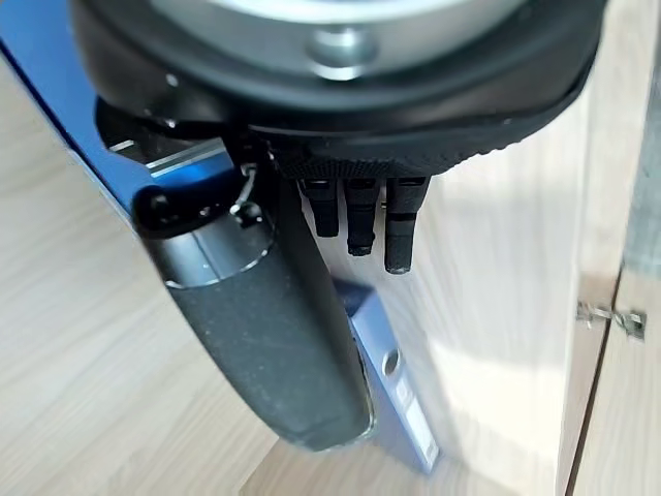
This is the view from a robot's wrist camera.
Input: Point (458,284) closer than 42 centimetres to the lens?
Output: yes
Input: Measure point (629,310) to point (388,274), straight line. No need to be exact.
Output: about 38 centimetres
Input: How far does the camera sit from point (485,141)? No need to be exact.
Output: about 6 centimetres
